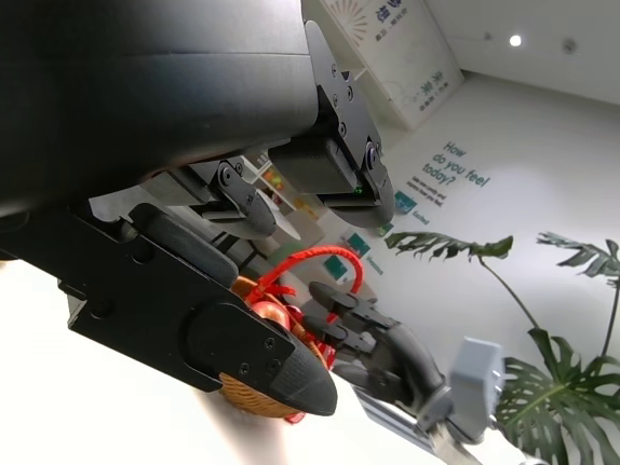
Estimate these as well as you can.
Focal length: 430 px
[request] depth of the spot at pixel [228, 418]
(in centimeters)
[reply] 48.4 centimeters
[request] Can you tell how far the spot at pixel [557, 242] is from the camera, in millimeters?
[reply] 1949 millimeters
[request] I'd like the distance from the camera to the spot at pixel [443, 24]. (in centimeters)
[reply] 368.8 centimeters
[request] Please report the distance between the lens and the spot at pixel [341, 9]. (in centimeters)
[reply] 347.4 centimeters
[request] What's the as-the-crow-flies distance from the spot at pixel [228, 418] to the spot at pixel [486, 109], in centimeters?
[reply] 381.7 centimeters
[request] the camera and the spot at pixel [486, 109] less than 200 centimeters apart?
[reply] nope
